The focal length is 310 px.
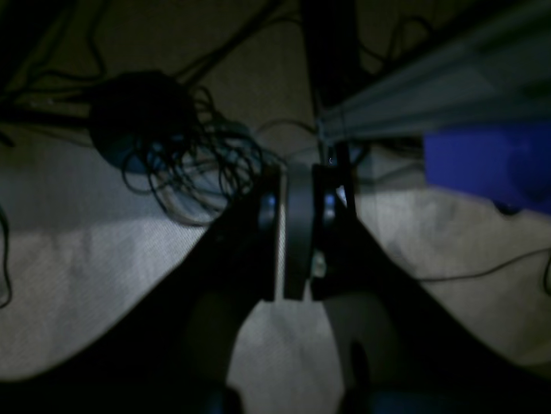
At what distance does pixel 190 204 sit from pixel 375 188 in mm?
482

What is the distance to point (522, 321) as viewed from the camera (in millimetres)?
861

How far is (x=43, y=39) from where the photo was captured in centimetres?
74.6

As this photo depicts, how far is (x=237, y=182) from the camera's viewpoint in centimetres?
80.8

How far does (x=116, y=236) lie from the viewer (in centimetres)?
85.6

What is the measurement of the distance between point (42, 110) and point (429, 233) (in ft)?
3.341

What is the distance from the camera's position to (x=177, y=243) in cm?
85.8

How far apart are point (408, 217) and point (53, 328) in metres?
1.034

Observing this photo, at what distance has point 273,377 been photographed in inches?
37.74

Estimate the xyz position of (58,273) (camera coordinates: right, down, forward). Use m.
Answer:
(-0.584, 0.180, 0.877)

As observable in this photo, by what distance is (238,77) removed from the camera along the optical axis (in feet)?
2.494

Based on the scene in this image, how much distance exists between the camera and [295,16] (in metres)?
0.733

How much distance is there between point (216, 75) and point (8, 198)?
616 millimetres

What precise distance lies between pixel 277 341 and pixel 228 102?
0.688 m

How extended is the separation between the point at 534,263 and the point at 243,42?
98.7cm

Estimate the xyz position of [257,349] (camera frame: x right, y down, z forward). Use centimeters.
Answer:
(-5.1, 42.9, 94.1)

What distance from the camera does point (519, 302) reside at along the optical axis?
2.797 feet

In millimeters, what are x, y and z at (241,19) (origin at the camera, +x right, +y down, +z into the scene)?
(-77, -433, 733)
